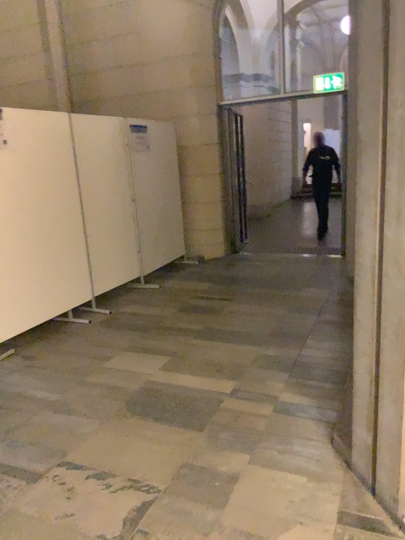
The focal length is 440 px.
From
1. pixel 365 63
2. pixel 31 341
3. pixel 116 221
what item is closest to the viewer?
pixel 365 63

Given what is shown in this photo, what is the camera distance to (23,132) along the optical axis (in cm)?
364

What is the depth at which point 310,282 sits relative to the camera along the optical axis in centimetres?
489

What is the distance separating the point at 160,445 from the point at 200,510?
1.67 feet

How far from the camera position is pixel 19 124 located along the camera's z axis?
360cm

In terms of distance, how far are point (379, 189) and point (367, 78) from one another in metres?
0.40

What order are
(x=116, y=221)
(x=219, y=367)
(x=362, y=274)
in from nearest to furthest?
(x=362, y=274)
(x=219, y=367)
(x=116, y=221)

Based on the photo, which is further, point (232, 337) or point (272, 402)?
point (232, 337)

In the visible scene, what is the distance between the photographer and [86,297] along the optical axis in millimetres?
4504

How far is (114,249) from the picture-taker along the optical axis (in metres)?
4.94

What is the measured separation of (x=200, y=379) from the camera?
298cm

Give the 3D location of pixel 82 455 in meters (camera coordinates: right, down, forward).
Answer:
(-0.61, 0.98, 2.27)

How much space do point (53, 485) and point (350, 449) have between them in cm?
139

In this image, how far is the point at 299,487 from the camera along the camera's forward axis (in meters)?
1.96

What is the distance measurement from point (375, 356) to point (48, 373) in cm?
232

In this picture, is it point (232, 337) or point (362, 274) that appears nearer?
point (362, 274)

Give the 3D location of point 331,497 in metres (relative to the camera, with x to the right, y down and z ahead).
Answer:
(0.55, 0.99, 1.88)

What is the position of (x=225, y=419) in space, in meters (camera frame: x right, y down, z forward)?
(0.14, 0.88, 2.51)

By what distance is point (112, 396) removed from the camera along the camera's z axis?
2.83m

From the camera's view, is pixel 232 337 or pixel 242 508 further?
pixel 232 337

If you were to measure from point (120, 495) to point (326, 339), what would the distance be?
80.1 inches

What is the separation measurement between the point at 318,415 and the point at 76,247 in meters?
2.82

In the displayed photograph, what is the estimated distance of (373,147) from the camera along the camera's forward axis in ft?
5.28
